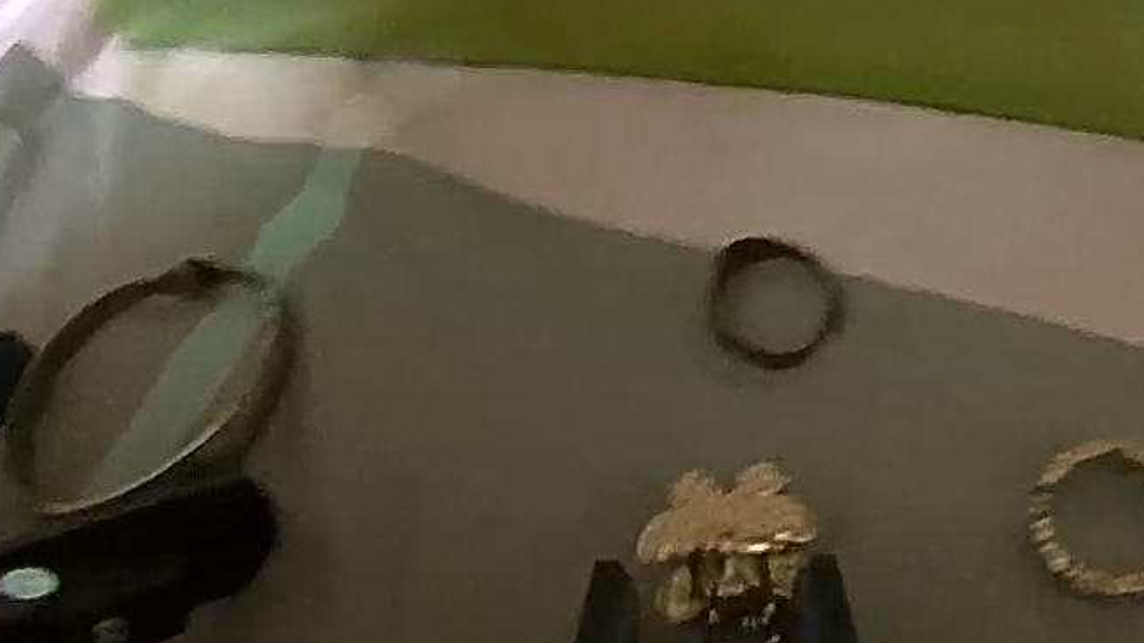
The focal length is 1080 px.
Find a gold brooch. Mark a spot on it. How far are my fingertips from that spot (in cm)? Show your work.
Where the fingertips would meet: pixel (726, 616), depth: about 12.9 cm
Gold brooch: pixel (729, 551), depth: about 12.7 cm
Forward = object depth - fingertip depth = 12.7 - 12.9 = -0.2 cm
Right of the fingertips: about 0.0 cm
Down from the fingertips: about -0.9 cm
Straight-line distance = sqrt(forward^2 + right^2 + down^2) = sqrt((-0.2)^2 + 0.0^2 + (-0.9)^2) = 0.9 cm
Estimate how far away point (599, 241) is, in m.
0.18
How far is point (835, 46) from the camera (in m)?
0.18
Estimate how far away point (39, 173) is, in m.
0.22
